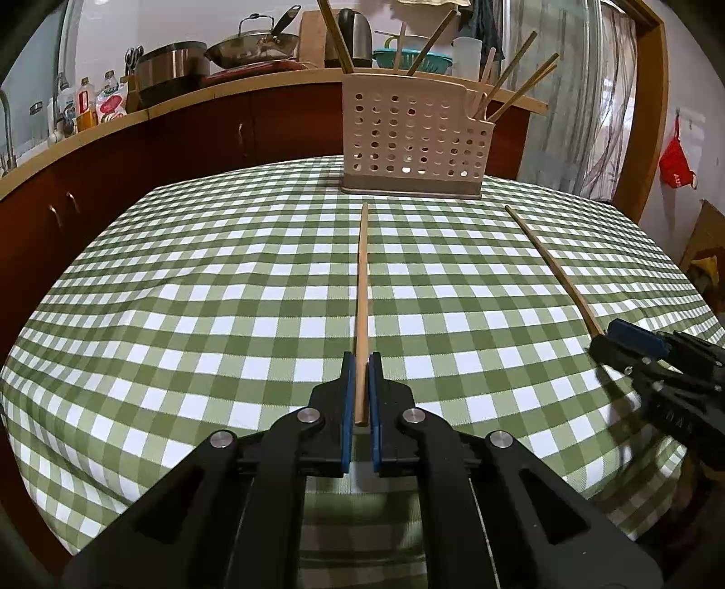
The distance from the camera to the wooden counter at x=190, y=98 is 50.4 cm.
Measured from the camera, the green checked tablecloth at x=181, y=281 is 18.5 cm away.
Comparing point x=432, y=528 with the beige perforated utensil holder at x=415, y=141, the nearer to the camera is point x=432, y=528.
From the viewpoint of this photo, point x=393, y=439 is 7.2 cm away.
